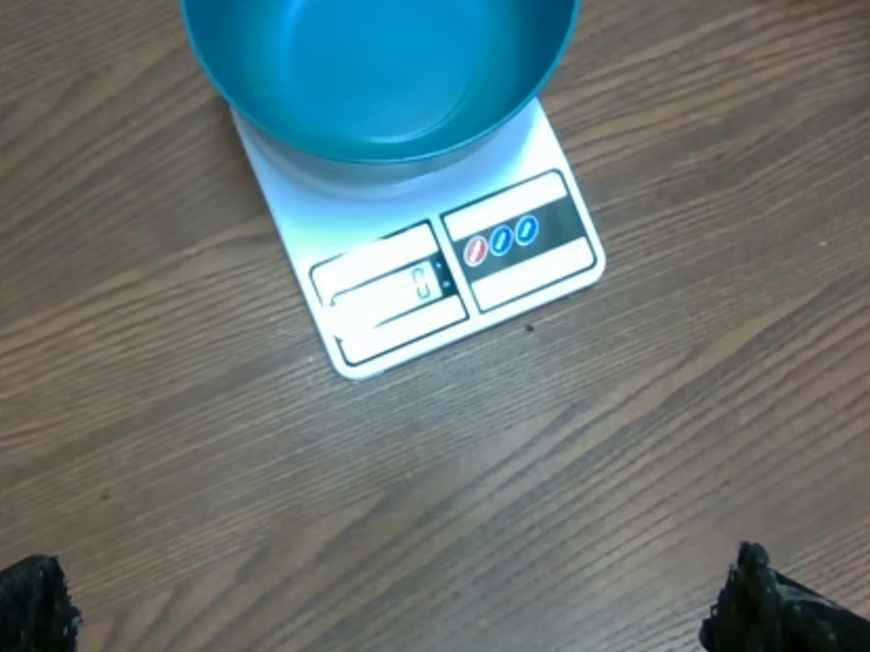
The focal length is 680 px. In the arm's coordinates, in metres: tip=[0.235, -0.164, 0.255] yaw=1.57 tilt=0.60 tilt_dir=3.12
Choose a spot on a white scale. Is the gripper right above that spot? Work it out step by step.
White scale: at (439, 250)
Where the gripper would land: (397, 494)
Error right in the image: about 0.021 m
Error up in the image: about 0.124 m
Image right, in the arm's axes = (cos(yaw), sin(yaw)) = (cos(1.57), sin(1.57)) = (0.001, 1.000)
Image up, in the arm's axes = (-sin(yaw), cos(yaw)) = (-1.000, 0.001)
Move = error right * image right + error up * image up = 0.021 * (0.001, 1.000) + 0.124 * (-1.000, 0.001) = (-0.124, 0.021) m
Target = tip + move = (0.235, -0.164) + (-0.124, 0.021) = (0.111, -0.143) m
Distance to move = sqrt((-0.124)^2 + 0.021^2) = 0.126 m
Lined up (within 0.02 m)? 0.126 >= 0.02, so no
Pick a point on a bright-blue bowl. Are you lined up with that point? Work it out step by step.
Bright-blue bowl: at (378, 68)
Where the gripper would land: (397, 494)
Error right in the image: about -0.011 m
Error up in the image: about 0.213 m
Image right, in the arm's axes = (cos(yaw), sin(yaw)) = (cos(1.57), sin(1.57)) = (0.001, 1.000)
Image up, in the arm's axes = (-sin(yaw), cos(yaw)) = (-1.000, 0.001)
Move = error right * image right + error up * image up = -0.011 * (0.001, 1.000) + 0.213 * (-1.000, 0.001) = (-0.213, -0.011) m
Target = tip + move = (0.235, -0.164) + (-0.213, -0.011) = (0.022, -0.175) m
Distance to move = sqrt((-0.213)^2 + (-0.011)^2) = 0.213 m
Lined up (within 0.02 m)? 0.213 >= 0.02, so no
